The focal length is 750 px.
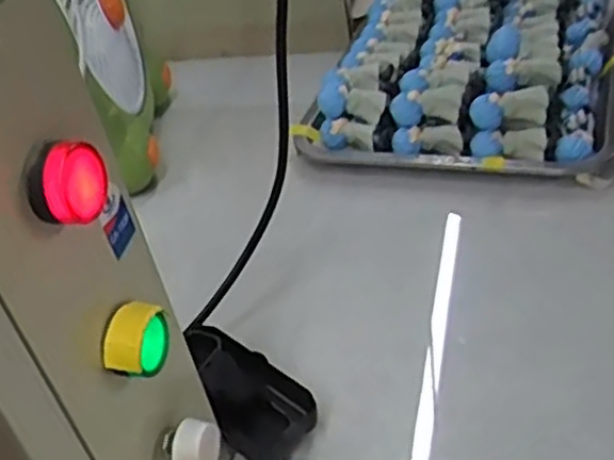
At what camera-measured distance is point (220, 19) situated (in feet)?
2.566

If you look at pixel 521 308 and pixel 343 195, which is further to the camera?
pixel 343 195

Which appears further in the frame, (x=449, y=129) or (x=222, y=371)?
(x=449, y=129)

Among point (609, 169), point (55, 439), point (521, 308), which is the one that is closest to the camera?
point (55, 439)

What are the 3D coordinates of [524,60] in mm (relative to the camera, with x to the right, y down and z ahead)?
(170, -132, 593)

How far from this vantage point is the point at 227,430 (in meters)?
0.412

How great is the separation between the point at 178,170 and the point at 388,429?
16.08 inches

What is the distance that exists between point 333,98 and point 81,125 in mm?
361

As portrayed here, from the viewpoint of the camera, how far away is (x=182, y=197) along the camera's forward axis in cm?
74.0

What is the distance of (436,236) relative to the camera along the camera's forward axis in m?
0.532

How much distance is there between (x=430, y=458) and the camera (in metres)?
0.400

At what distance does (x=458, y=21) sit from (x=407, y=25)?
0.154ft

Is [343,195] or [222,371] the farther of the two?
[343,195]

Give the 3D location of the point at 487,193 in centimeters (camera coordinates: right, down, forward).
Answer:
(13.4, -2.7, 55.9)

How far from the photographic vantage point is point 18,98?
9.70 inches

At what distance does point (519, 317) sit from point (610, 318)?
53 mm

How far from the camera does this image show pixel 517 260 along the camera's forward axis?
51.2 centimetres

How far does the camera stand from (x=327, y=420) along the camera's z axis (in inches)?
16.98

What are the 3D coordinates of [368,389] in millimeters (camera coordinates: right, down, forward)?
(36, 95, 440)

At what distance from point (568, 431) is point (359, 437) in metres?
0.114

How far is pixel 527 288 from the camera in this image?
0.495m

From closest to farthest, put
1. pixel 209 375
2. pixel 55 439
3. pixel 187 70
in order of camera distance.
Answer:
pixel 55 439 < pixel 209 375 < pixel 187 70

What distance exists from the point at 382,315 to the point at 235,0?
1.363 feet
